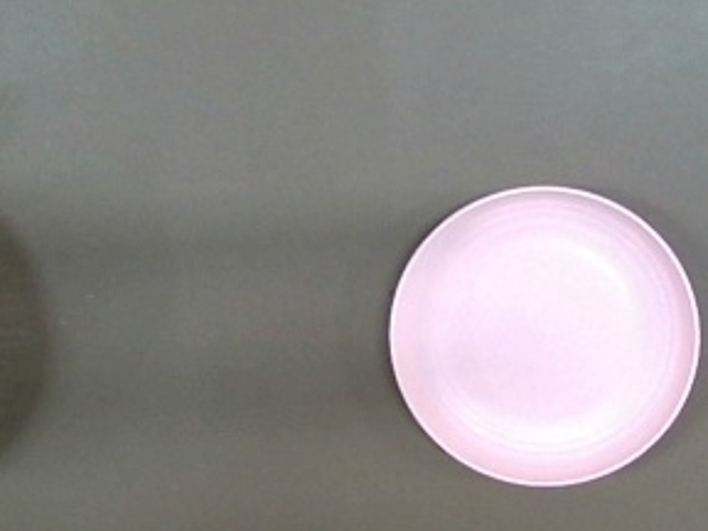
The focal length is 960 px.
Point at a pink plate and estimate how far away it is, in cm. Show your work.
Location: (546, 338)
Endpoints: (389, 336), (701, 336)
Span in the image = 701 - 389 = 312 px
Actual span ~ 19.7 cm
Distance from the camera = focal length * actual span / span in the image = 960 * 19.7 / 312 = 60.6 cm
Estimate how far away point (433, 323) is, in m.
0.616
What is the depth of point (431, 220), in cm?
62.0
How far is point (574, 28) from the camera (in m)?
0.589
